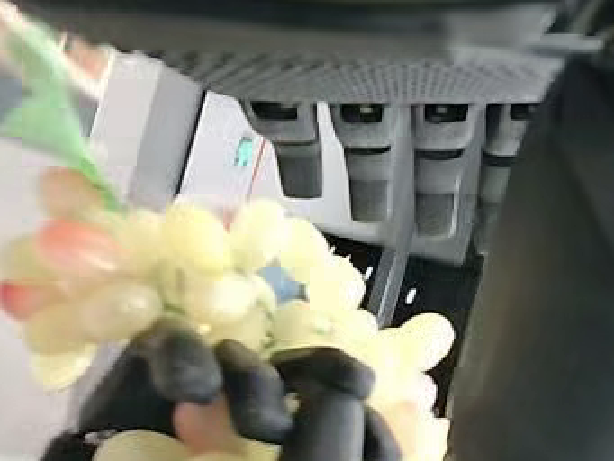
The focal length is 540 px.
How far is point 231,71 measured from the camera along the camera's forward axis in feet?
0.246

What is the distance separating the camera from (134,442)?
6.71 inches

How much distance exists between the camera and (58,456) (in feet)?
0.607

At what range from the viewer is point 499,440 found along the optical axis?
7.2 centimetres

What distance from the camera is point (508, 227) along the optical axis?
0.216 feet

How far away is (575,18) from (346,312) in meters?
0.176

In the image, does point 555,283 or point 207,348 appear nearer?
point 555,283

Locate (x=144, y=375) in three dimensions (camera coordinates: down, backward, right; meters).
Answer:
(0.047, -0.184, -0.051)

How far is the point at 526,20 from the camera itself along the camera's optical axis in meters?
0.053

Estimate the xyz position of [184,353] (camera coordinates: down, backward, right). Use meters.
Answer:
(0.033, -0.151, -0.032)

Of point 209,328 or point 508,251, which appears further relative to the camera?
point 209,328

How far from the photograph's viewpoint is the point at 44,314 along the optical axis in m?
0.196

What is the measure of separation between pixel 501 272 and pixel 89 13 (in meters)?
0.053

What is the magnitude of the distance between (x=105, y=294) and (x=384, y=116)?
0.113m

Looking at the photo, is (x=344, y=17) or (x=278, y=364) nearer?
(x=344, y=17)

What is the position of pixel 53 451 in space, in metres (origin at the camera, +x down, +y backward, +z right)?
(0.071, -0.187, -0.080)

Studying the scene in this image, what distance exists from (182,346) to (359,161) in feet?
0.227

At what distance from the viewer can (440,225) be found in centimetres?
15.0

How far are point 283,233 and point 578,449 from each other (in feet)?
0.543

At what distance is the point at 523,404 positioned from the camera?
0.067 meters
